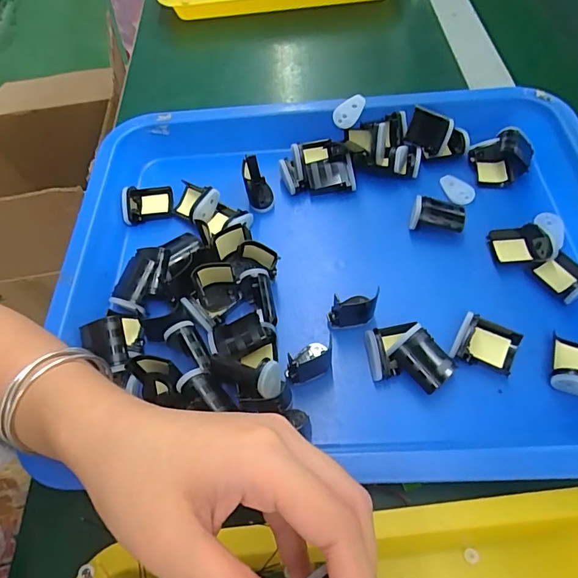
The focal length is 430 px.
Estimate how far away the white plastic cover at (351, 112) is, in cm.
40.7
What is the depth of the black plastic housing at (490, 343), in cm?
30.7
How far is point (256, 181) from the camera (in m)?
0.380
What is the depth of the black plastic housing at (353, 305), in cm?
32.5
